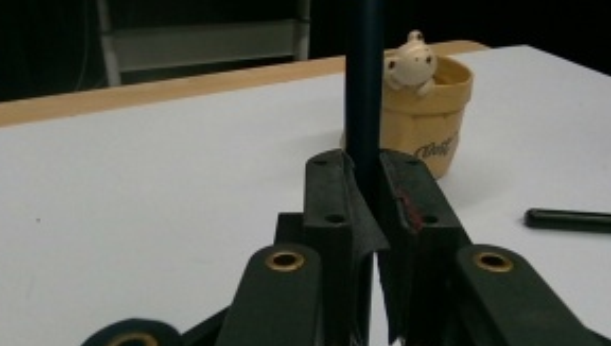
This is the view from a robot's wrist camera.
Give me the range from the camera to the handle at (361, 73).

3.4 in

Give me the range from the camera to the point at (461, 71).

12.5 in

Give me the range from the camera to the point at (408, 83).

10.7 in

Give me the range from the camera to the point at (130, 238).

10.4 in

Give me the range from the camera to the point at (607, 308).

9.4 in

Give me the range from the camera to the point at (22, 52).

55.7 in

